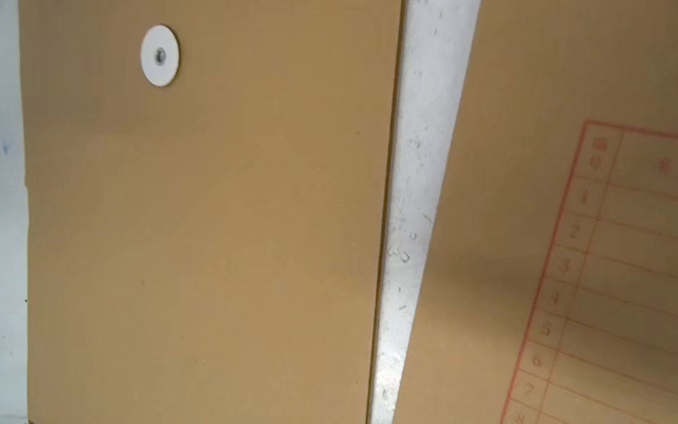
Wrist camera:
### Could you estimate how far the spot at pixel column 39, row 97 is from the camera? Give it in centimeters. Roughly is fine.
27 cm.

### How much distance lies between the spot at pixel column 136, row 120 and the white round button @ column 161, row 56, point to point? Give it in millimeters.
34 mm.

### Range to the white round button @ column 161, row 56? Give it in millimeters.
213 mm.

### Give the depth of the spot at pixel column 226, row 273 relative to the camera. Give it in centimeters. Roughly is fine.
20 cm.

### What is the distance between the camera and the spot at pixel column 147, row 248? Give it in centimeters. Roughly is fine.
23 cm.

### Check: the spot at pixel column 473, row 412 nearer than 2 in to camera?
No.

